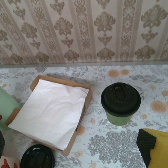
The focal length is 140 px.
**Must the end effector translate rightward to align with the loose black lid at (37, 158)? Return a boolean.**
False

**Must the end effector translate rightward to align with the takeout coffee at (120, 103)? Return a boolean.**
True

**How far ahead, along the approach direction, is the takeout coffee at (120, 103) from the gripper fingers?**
18.4 centimetres.

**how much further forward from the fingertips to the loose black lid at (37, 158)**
17.5 centimetres.

